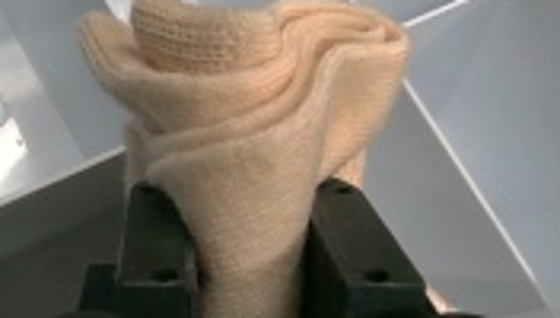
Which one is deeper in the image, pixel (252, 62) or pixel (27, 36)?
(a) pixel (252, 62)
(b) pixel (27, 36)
(b) pixel (27, 36)
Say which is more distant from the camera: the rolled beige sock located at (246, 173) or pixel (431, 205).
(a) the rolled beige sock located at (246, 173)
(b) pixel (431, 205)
(b) pixel (431, 205)
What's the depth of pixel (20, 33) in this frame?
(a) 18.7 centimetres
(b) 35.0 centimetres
(a) 18.7 centimetres
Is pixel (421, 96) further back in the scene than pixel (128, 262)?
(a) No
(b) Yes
(b) Yes
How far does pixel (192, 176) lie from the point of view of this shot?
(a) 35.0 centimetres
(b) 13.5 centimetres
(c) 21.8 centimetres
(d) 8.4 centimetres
(d) 8.4 centimetres
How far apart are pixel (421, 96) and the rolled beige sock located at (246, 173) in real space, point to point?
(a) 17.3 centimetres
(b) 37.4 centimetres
(a) 17.3 centimetres
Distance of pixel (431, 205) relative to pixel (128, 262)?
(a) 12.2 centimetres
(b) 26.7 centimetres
(a) 12.2 centimetres
